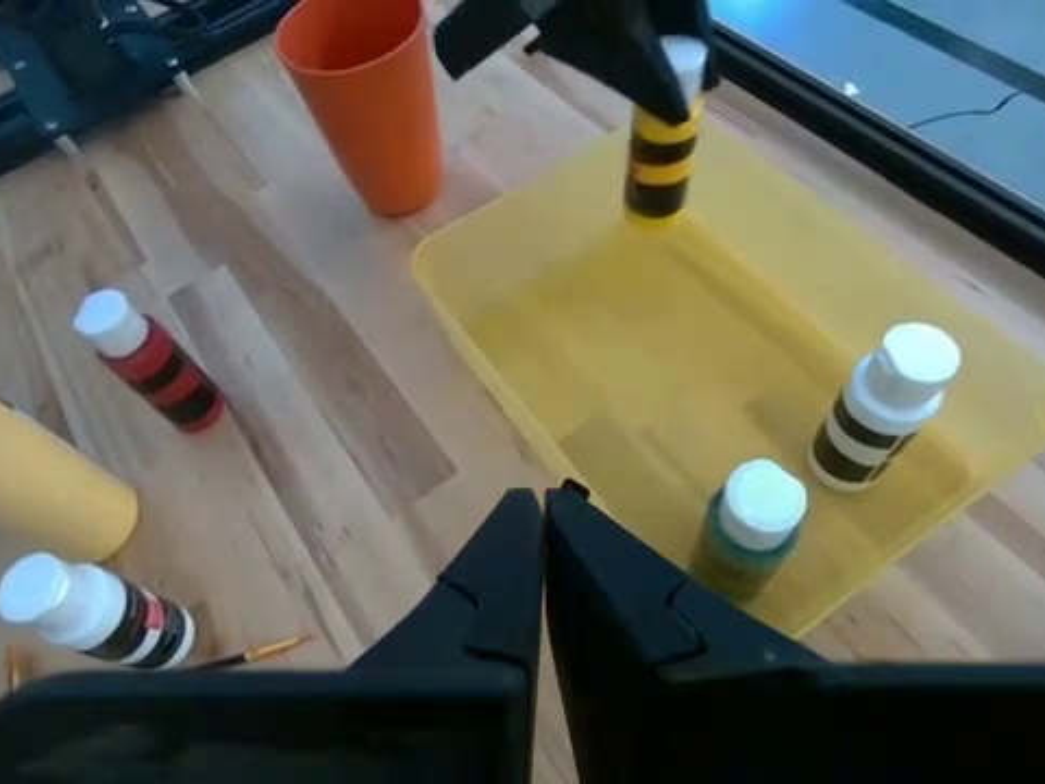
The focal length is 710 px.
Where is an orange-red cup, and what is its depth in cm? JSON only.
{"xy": [349, 42], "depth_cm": 42.6}
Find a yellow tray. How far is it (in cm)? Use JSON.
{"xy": [665, 345], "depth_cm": 39.7}
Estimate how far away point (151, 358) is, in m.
0.358
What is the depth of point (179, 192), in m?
0.527
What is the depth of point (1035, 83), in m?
1.588
